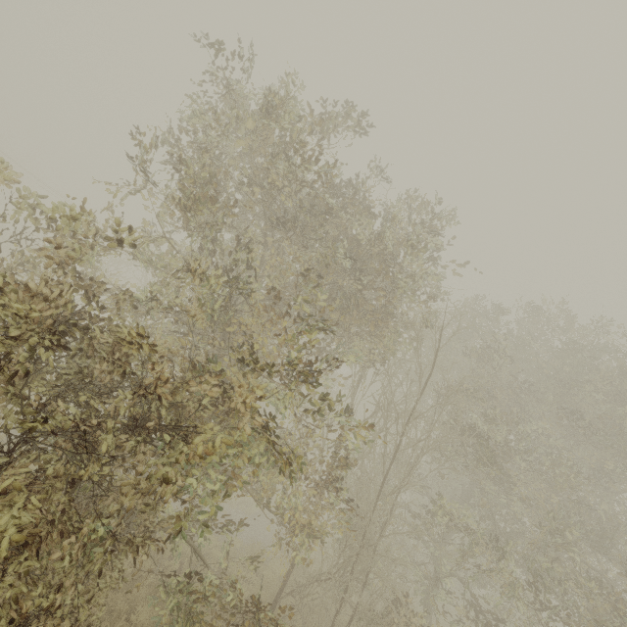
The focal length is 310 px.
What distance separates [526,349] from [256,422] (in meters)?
14.7

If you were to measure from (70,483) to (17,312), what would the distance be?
2.49 metres

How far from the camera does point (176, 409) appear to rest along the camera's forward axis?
467cm

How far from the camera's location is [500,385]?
12.7 meters

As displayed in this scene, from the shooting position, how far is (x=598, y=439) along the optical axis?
9.75 metres

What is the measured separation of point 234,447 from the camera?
3.97m

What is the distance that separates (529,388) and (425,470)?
1098 cm

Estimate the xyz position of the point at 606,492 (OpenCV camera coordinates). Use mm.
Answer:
(11458, 6982, 12242)

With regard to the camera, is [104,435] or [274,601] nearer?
[104,435]

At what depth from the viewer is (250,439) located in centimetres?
398

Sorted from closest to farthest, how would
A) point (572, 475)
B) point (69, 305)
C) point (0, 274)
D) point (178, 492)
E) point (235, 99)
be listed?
point (0, 274) < point (69, 305) < point (178, 492) < point (235, 99) < point (572, 475)

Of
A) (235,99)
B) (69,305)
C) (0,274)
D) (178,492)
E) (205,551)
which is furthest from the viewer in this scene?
(205,551)

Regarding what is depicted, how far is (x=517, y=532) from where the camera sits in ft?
39.5

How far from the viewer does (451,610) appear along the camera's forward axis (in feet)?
65.4

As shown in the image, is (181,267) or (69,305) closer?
(69,305)

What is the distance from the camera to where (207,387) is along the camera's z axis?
3.78 metres

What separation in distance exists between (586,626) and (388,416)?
6782 mm

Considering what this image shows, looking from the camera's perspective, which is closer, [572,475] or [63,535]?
[63,535]

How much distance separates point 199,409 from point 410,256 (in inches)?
218

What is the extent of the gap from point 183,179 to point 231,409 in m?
3.68

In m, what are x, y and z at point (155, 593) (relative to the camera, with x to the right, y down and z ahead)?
(-3.75, 6.62, 7.42)

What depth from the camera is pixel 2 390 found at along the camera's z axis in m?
3.36

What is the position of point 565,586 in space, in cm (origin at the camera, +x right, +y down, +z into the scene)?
(736, 796, 915)
